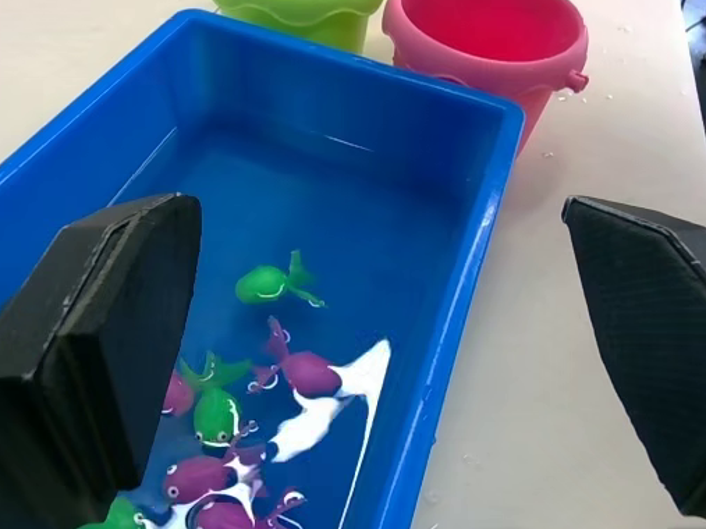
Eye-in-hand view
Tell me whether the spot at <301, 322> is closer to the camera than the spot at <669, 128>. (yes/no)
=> yes
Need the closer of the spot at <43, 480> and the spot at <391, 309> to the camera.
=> the spot at <43, 480>
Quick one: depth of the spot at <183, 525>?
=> 204 millimeters
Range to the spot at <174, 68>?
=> 294 millimeters
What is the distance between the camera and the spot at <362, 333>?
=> 258 millimeters
